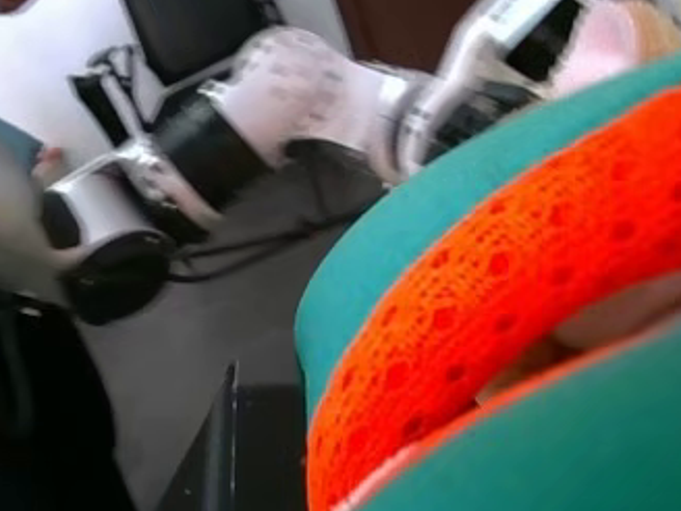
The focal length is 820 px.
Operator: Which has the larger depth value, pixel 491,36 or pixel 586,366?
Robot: Pixel 491,36
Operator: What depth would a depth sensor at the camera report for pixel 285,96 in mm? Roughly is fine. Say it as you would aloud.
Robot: Four hundred sixteen millimetres
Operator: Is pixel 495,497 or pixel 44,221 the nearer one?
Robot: Pixel 495,497
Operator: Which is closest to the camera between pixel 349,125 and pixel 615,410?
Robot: Pixel 615,410
